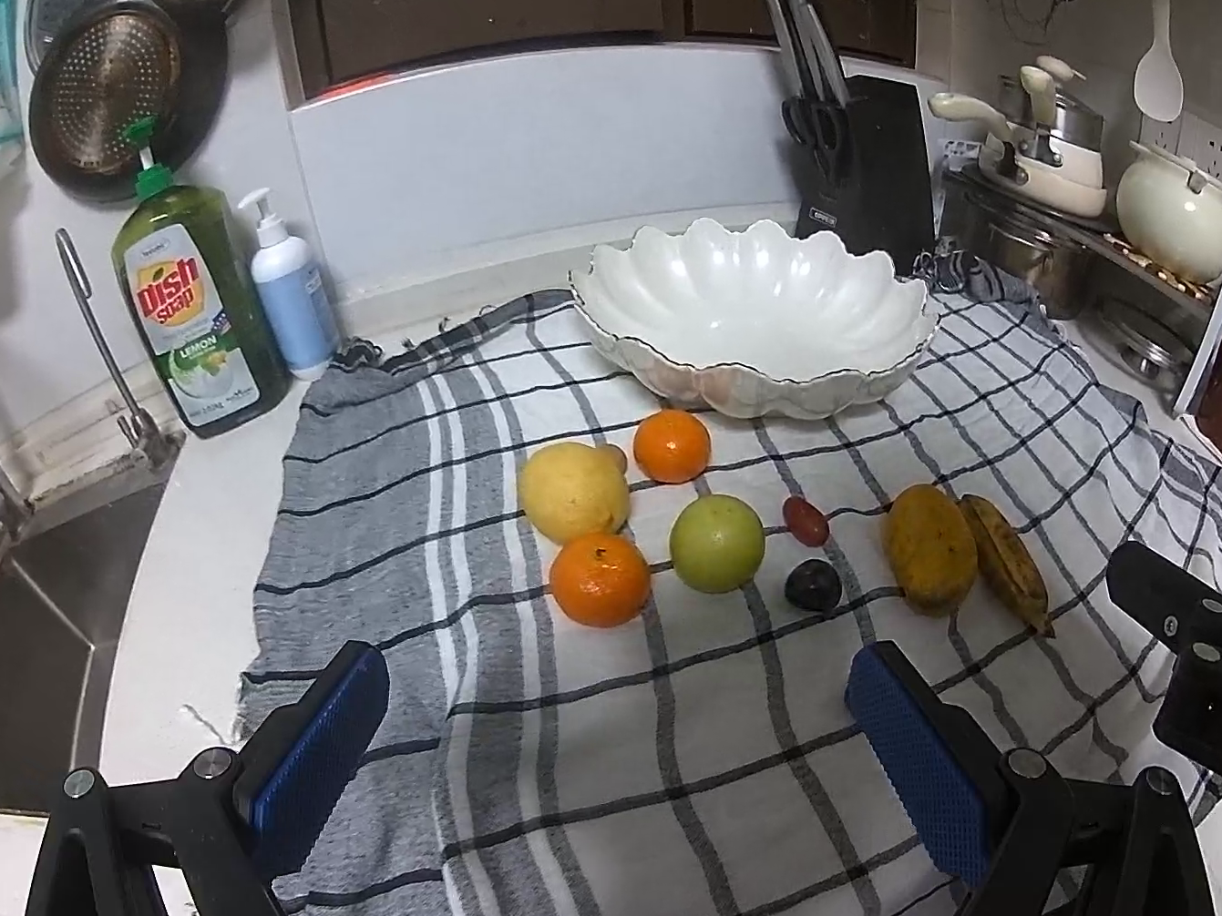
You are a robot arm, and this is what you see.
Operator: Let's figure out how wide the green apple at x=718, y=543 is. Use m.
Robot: About 0.046 m.
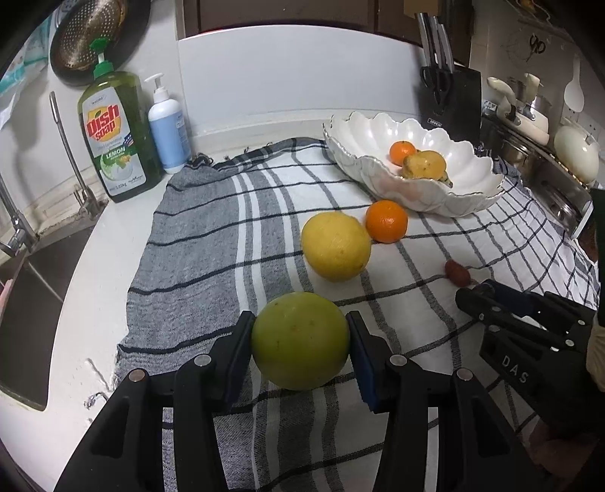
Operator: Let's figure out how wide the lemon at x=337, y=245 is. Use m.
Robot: About 0.058 m.
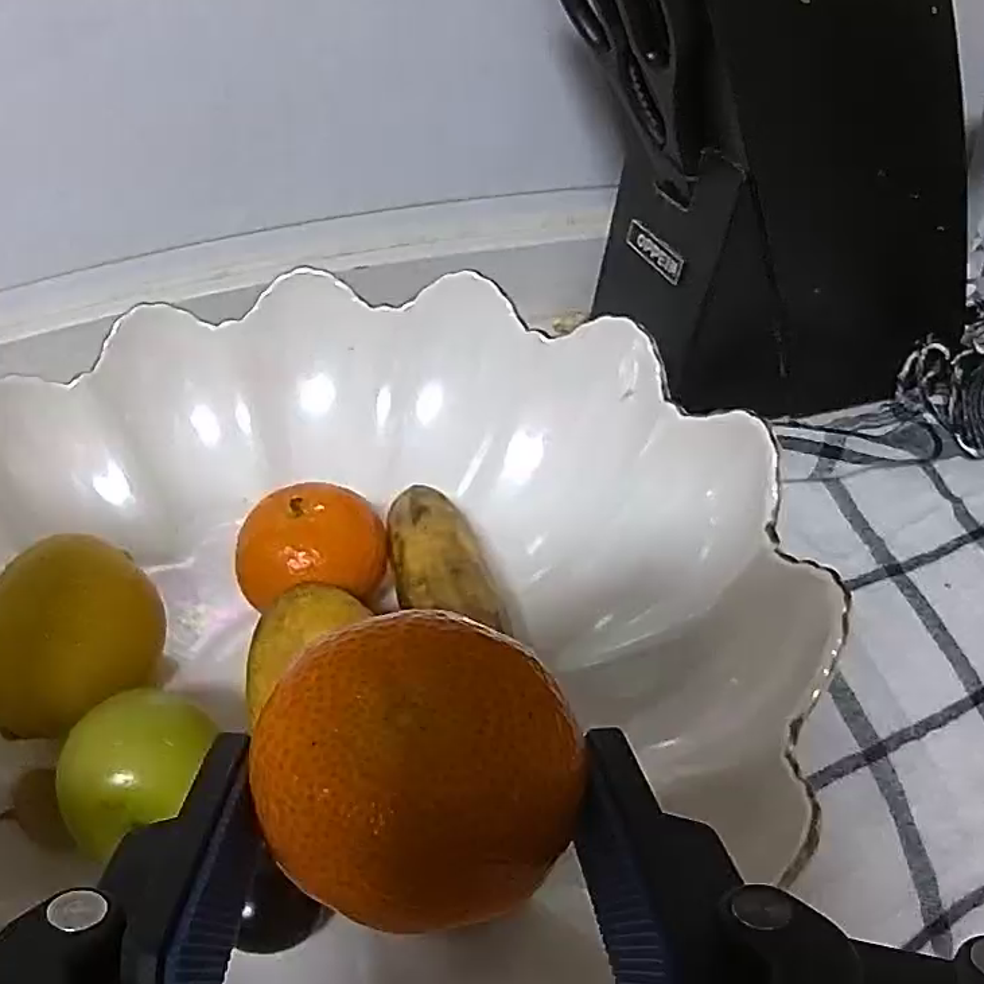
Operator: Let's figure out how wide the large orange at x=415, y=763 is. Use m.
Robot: About 0.041 m.
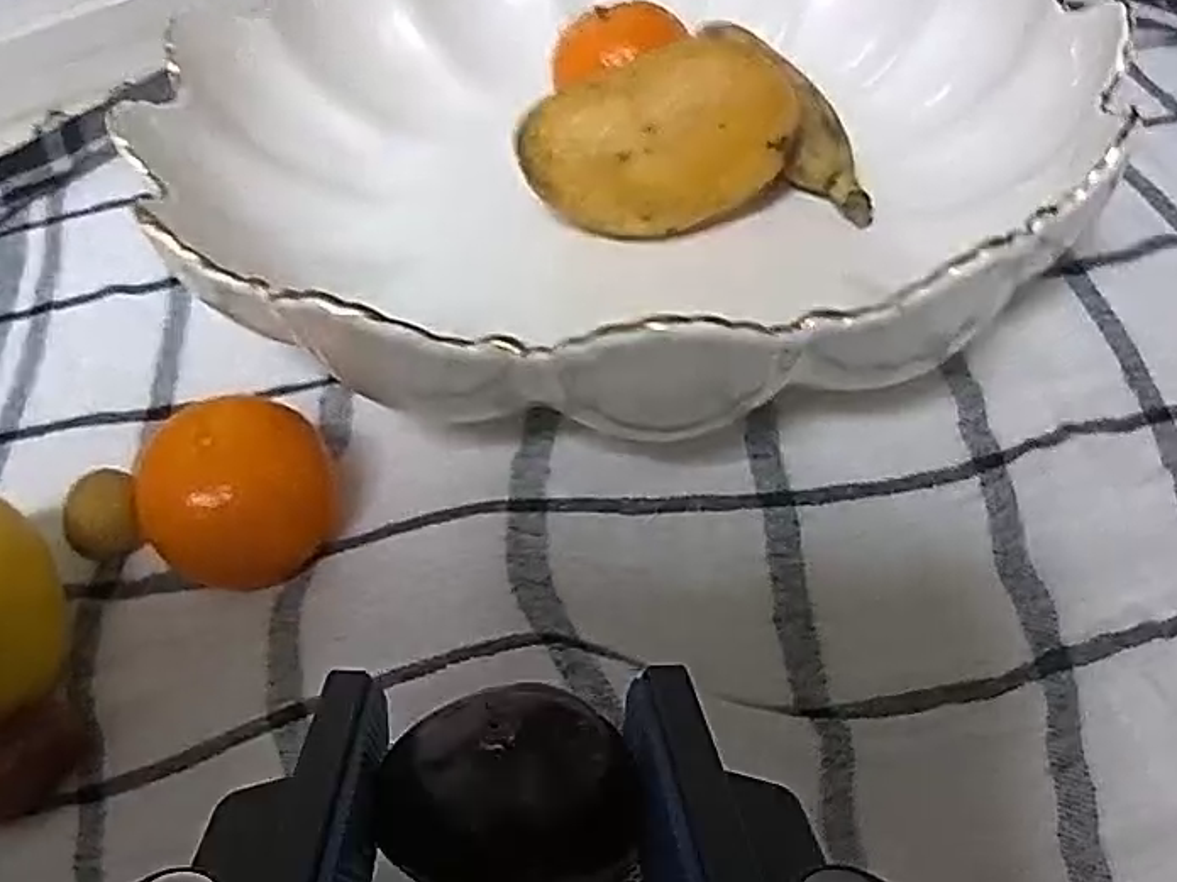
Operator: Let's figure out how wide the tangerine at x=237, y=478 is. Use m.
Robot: About 0.046 m.
